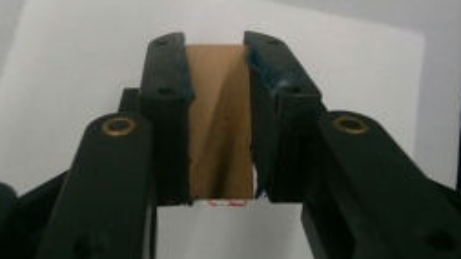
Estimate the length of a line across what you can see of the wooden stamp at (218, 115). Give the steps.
Physical size ≈ 3.9 cm
Endpoints: (216, 43), (222, 198)
Size in the image = √((222 − 216)² + (198 − 43)²) = 155 px
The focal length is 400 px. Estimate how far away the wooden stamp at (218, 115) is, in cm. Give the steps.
Distance = focal length × physical size / size in the image = 400 × 3.9 / 155 = 10.1 cm
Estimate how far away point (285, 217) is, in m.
0.132
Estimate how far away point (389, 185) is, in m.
0.062
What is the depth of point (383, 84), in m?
0.144
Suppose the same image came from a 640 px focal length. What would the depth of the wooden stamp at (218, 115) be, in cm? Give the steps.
Distance = focal length × physical size / size in the image = 640 × 3.9 / 155 = 16.1 cm
